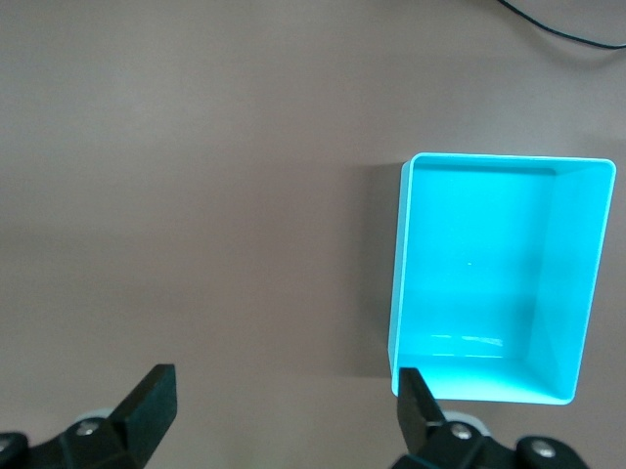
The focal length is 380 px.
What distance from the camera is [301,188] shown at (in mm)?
556

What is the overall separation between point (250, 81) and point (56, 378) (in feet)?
1.898

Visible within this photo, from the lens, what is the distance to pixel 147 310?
59.9 cm

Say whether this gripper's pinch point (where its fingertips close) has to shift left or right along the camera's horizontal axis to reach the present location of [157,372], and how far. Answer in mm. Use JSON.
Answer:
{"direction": "left", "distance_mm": 47}

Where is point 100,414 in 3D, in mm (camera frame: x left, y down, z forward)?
(365, 304, 636)

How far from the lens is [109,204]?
569 mm

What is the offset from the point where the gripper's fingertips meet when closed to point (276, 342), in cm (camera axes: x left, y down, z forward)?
(5.1, 11.0, 44.0)

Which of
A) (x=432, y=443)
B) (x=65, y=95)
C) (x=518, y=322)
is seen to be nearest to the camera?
(x=432, y=443)

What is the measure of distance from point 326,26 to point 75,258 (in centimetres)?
50.9

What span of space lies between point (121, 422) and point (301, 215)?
46.1 cm

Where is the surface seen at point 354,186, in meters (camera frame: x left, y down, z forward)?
(-0.057, -0.073, 0.553)

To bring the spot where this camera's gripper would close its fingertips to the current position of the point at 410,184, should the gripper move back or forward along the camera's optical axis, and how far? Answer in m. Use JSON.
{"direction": "forward", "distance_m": 0.292}

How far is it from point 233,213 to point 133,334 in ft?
0.858

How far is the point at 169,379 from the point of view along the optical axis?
146 millimetres

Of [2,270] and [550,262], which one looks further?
[2,270]

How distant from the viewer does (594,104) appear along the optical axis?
0.522 metres

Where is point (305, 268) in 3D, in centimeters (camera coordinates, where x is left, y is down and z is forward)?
(1.5, 4.9, 57.9)

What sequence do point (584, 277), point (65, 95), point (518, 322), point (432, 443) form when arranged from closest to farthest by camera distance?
point (432, 443) < point (584, 277) < point (65, 95) < point (518, 322)

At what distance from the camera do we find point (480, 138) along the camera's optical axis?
53.6cm

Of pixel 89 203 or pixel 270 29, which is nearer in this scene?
pixel 270 29

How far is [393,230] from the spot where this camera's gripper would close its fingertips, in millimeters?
425

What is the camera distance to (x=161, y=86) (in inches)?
21.04

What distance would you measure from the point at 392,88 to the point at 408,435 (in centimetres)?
48.8

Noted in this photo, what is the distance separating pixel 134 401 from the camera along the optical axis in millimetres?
120

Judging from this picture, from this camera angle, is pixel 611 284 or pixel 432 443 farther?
pixel 611 284

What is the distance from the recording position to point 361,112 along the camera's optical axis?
21.01 inches

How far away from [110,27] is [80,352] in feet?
1.643
